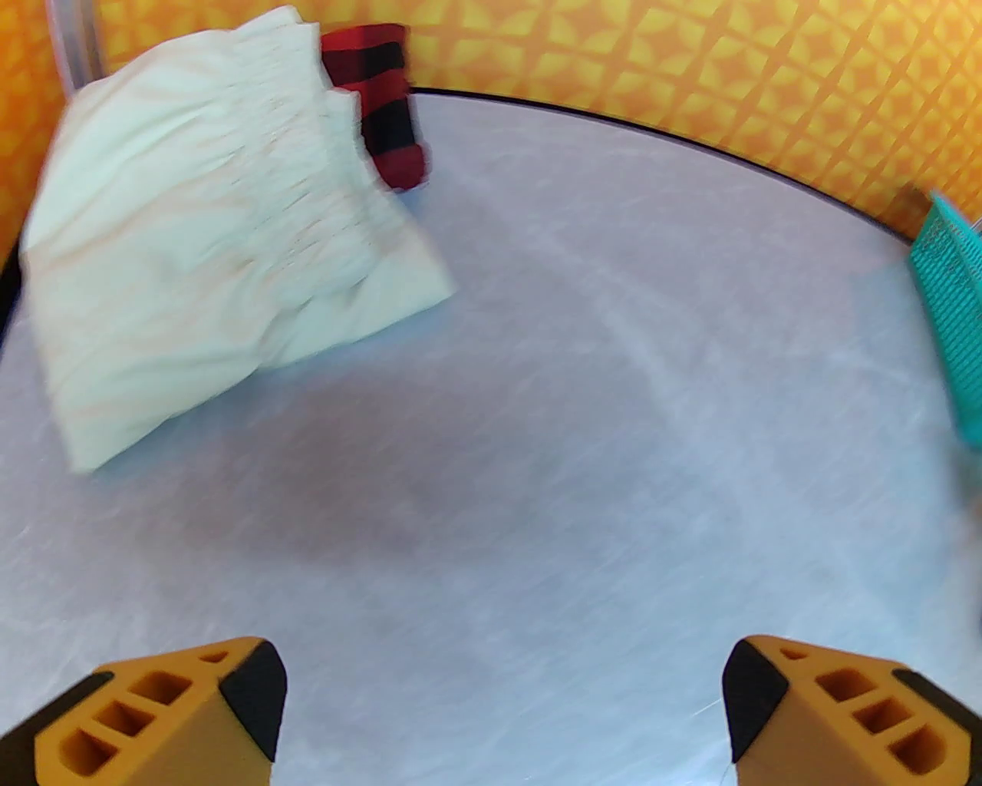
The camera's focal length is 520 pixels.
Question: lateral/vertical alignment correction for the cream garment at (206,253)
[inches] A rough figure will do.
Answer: left by 5, then up by 2

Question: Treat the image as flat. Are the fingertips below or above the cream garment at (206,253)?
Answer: below

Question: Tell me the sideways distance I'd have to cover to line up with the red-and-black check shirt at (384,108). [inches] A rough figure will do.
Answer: left by 2

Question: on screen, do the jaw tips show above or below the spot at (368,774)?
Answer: above

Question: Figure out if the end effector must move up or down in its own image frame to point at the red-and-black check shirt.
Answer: up

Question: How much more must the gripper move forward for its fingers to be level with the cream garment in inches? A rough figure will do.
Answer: 7

